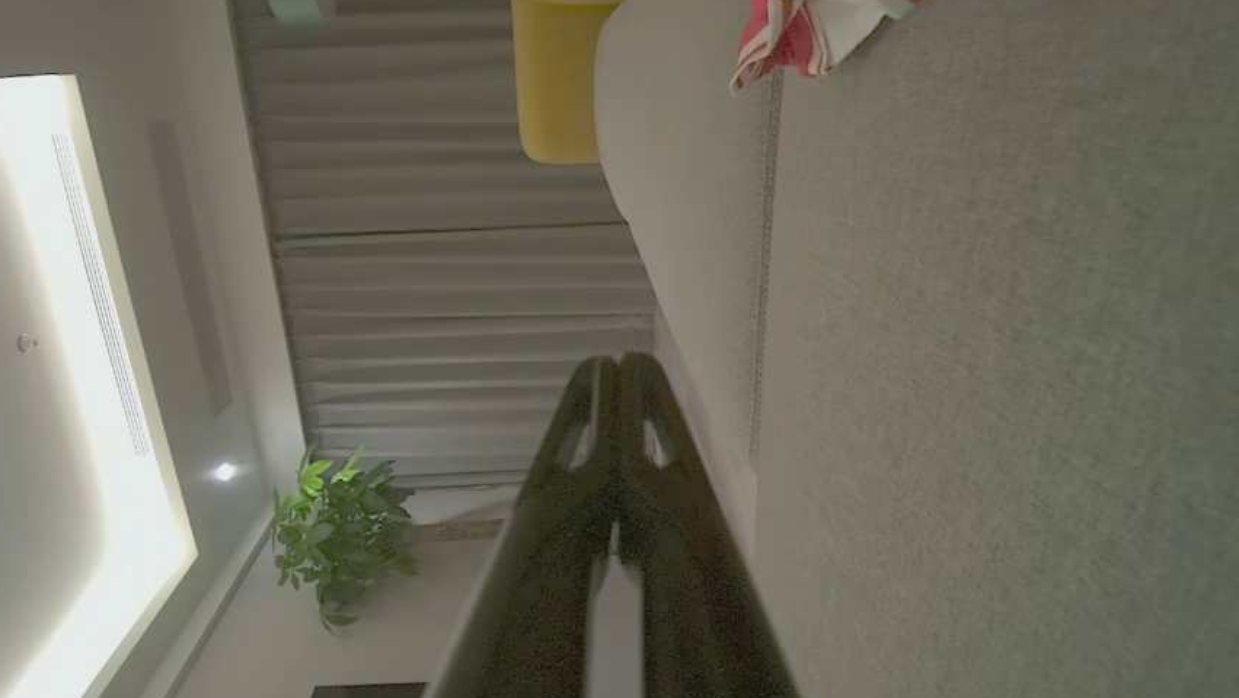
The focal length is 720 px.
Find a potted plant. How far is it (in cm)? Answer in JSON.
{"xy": [341, 519], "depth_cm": 342.3}
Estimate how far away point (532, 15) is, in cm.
260.6
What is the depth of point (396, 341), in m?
3.975
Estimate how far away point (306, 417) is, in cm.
410.3
